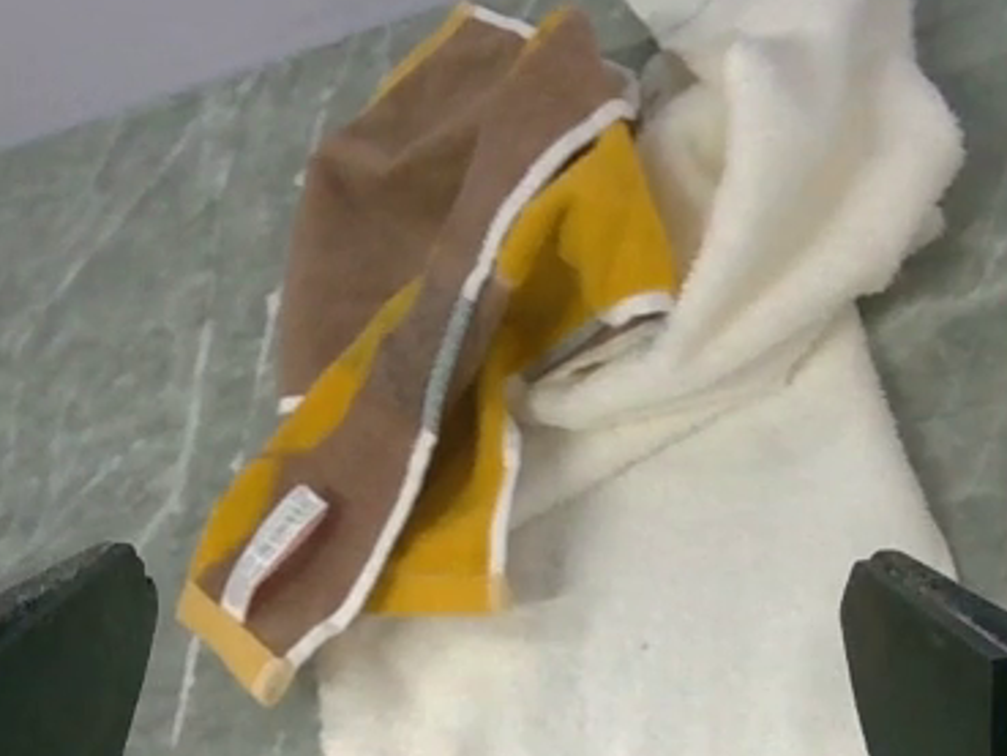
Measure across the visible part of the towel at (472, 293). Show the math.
True size ~ 22.2 cm
Edge pixels: (379, 609), (554, 17)
Apparent size = sqrt((554 - 379)**2 + (609 - 17)**2) = 617 px
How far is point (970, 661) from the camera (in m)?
0.10
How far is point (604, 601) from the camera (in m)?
0.40
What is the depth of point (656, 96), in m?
0.46
